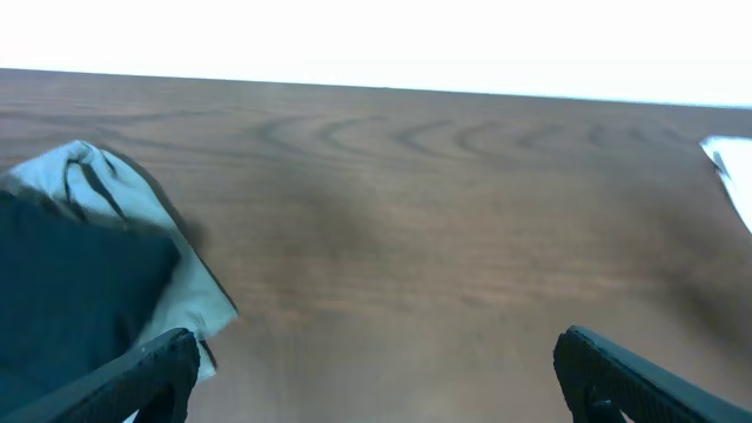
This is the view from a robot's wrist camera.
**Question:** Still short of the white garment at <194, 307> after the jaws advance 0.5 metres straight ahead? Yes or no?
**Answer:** No.

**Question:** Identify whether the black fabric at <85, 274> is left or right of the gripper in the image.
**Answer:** The black fabric at <85, 274>? left.

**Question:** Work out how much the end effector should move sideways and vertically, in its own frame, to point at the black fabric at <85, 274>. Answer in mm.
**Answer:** The sideways and vertical offset from the gripper's axis to the black fabric at <85, 274> is 217 millimetres left and 92 millimetres down.

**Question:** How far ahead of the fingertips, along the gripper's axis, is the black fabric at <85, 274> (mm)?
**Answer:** Still 159 millimetres.

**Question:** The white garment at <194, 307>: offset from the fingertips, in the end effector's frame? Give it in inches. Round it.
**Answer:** Move 7 inches left, 7 inches down and 9 inches forward.

